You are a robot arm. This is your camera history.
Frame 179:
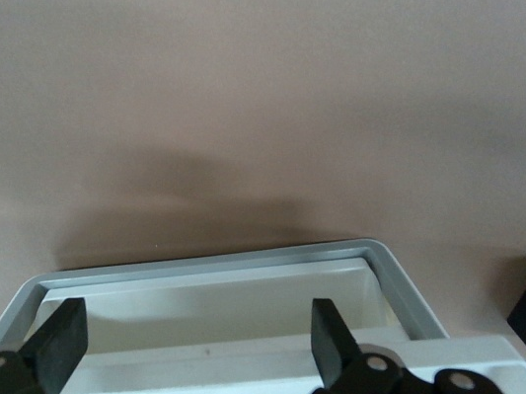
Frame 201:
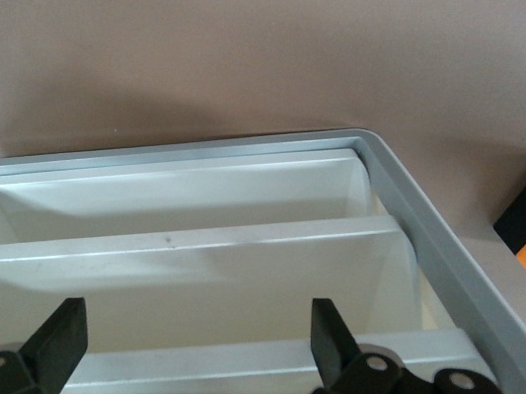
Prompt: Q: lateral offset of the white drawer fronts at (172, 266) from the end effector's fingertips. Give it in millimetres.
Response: Left 17mm

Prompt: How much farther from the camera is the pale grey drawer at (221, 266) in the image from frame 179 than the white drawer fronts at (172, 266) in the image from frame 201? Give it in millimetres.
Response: 94mm

